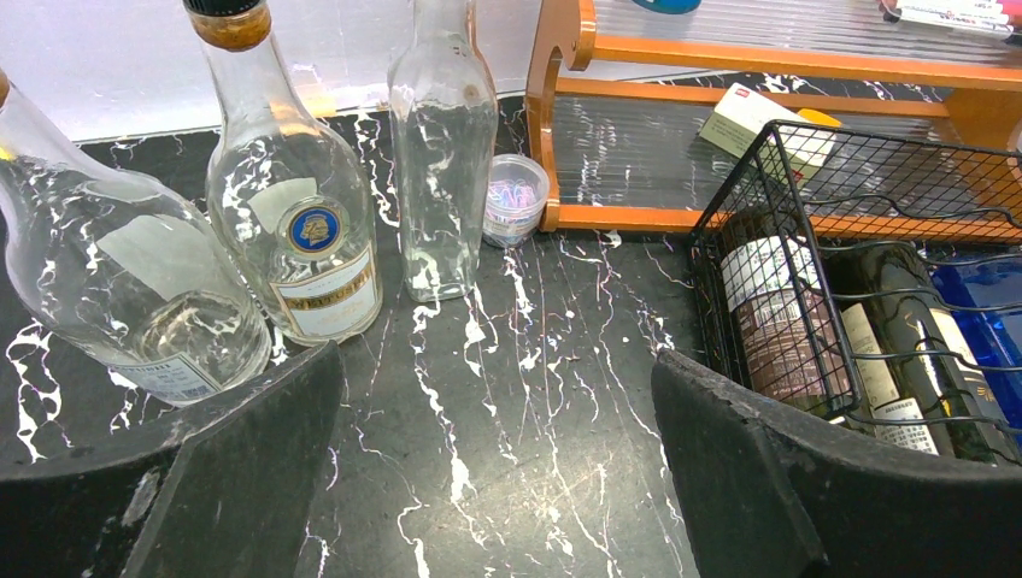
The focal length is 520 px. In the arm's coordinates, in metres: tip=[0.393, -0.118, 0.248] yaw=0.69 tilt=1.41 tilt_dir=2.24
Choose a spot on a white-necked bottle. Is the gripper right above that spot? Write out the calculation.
White-necked bottle: pixel (125, 279)
Spot straight below the gripper: (452, 496)
Error right in the image ~ -0.163 m
Error up in the image ~ 0.067 m
Image right, in the arm's axes = (cos(yaw), sin(yaw)) = (cos(0.69), sin(0.69)) = (0.771, 0.637)
Image up, in the arm's axes = (-sin(yaw), cos(yaw)) = (-0.637, 0.771)
Move = error right * image right + error up * image up = -0.163 * (0.771, 0.637) + 0.067 * (-0.637, 0.771) = (-0.168, -0.052) m
Target = tip + move = (0.393, -0.118) + (-0.168, -0.052) = (0.225, -0.170) m
Distance to move = sqrt((-0.168)**2 + (-0.052)**2) = 0.176 m
Lined up (within 0.02 m)? 0.176 >= 0.02, so no
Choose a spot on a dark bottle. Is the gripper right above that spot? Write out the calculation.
Dark bottle: pixel (931, 391)
Spot straight below the gripper: (452, 496)
Error right in the image ~ 0.310 m
Error up in the image ~ 0.058 m
Image right, in the arm's axes = (cos(yaw), sin(yaw)) = (cos(0.69), sin(0.69)) = (0.771, 0.637)
Image up, in the arm's axes = (-sin(yaw), cos(yaw)) = (-0.637, 0.771)
Move = error right * image right + error up * image up = 0.310 * (0.771, 0.637) + 0.058 * (-0.637, 0.771) = (0.202, 0.242) m
Target = tip + move = (0.393, -0.118) + (0.202, 0.242) = (0.595, 0.124) m
Distance to move = sqrt(0.202**2 + 0.242**2) = 0.315 m
Lined up (within 0.02 m)? 0.315 >= 0.02, so no
